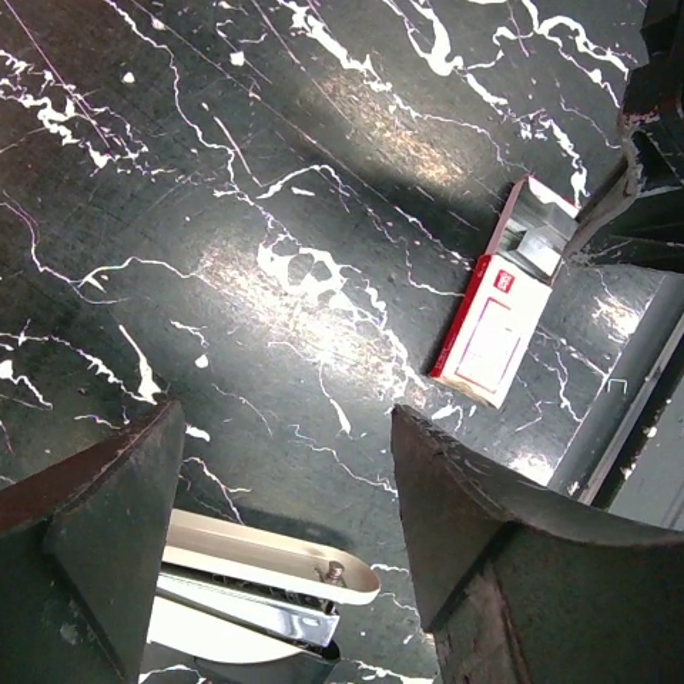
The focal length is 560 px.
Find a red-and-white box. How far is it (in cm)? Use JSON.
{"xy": [509, 288], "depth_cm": 27.6}
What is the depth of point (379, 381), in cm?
27.5
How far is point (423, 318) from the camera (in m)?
0.278
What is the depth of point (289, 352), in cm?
26.2
